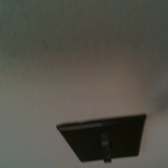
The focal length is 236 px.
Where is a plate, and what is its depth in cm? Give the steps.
Pixel: (125, 135)
Edge pixels: (69, 145), (141, 136)
Size in the image = √((141 − 69)² + (145 − 136)²) = 73 px
Real size ≈ 6.5 cm
Distance = focal length × real size / size in the image = 236 × 6.5 / 73 = 21.0 cm
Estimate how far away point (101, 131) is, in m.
0.193
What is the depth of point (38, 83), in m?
0.143
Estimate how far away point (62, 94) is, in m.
0.155
